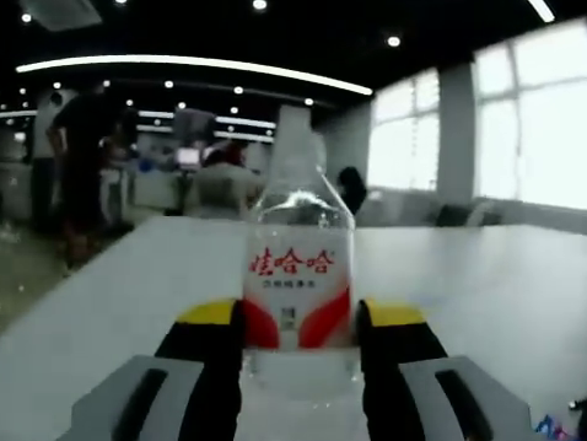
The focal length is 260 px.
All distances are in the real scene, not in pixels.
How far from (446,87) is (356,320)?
355.3 centimetres

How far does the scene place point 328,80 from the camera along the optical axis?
3.629 m

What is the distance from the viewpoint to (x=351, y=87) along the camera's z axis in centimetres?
381.1

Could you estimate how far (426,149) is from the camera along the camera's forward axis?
122.94 inches

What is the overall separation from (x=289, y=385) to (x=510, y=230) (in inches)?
62.65

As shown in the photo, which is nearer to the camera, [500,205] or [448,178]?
[500,205]

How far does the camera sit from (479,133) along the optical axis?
2.232 m

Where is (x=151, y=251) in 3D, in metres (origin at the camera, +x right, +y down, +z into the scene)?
(-0.271, 0.065, 0.447)

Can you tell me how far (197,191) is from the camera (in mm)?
1987

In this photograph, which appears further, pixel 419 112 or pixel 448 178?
pixel 419 112

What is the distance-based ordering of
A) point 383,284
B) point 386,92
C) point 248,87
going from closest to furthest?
point 383,284 → point 386,92 → point 248,87

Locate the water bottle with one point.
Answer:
[300, 272]

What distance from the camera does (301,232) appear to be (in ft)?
0.334

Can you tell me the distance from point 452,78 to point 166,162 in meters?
4.829

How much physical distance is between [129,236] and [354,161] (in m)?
4.800

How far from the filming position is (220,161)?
219.7cm

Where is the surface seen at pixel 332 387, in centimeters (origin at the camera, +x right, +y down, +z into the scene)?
(1.5, 6.9, 9.1)

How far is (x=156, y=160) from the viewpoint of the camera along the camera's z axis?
4.325m

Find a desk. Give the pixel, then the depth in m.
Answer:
(484, 295), 0.343 m
